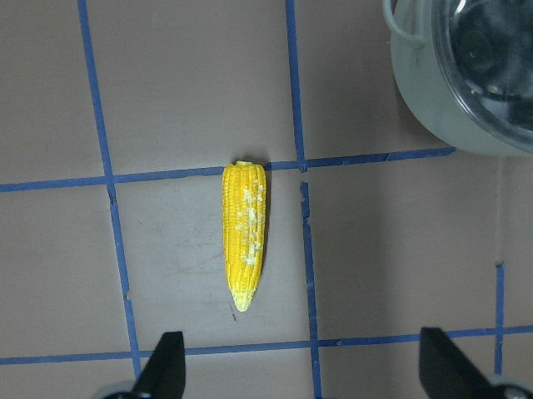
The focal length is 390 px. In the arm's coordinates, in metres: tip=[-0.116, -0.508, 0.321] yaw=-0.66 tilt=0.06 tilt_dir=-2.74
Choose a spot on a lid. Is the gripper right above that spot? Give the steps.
Lid: pixel (484, 36)
Spot straight below the gripper: (286, 205)
Offset right in the image ≈ 0.205 m
Offset up in the image ≈ 0.184 m
Image right, in the arm's axes = (cos(yaw), sin(yaw)) = (cos(-0.66), sin(-0.66)) = (0.790, -0.613)
Image up, in the arm's axes = (-sin(yaw), cos(yaw)) = (0.613, 0.790)
Move = offset right * image right + offset up * image up = 0.205 * (0.790, -0.613) + 0.184 * (0.613, 0.790) = (0.275, 0.020) m
Target = tip + move = (-0.116, -0.508) + (0.275, 0.020) = (0.159, -0.488) m
Distance to move = sqrt(0.275^2 + 0.020^2) = 0.276 m
Lined up (within 0.02 m)? 0.276 >= 0.02, so no
